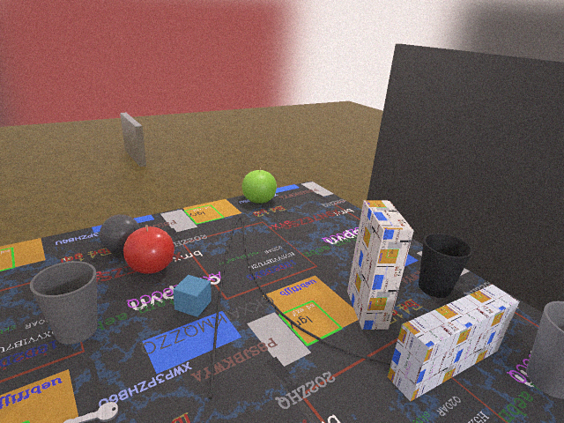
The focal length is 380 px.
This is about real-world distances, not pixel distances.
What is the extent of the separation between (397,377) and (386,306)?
0.097m

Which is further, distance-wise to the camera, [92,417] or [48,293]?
[48,293]

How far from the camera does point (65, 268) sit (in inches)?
19.30

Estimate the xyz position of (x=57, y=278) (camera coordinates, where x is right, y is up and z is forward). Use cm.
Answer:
(-29.1, -8.6, 48.8)

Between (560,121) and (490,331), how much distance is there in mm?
504

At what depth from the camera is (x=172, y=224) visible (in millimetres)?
765

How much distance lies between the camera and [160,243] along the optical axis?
1.935 feet

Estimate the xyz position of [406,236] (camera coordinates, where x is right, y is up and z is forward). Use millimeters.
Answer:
(155, -31, 467)

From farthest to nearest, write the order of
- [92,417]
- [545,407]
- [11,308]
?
[11,308] > [545,407] > [92,417]

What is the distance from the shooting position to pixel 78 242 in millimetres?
684

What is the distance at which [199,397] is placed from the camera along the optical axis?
0.425 meters

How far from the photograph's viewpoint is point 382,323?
0.532 metres

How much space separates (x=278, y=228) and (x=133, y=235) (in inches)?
11.46

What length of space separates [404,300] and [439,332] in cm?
18.4

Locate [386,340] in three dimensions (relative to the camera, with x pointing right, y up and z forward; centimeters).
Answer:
(14.4, -17.8, 51.9)

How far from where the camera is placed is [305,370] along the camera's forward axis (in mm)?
466

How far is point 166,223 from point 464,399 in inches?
23.14

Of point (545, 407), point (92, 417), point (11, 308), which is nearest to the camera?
point (92, 417)

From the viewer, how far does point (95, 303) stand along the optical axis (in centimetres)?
48.4

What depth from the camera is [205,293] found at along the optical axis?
0.543m

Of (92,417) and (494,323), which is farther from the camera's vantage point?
(494,323)

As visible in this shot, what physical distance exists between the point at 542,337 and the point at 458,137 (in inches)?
22.88

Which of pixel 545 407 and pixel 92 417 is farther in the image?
pixel 545 407
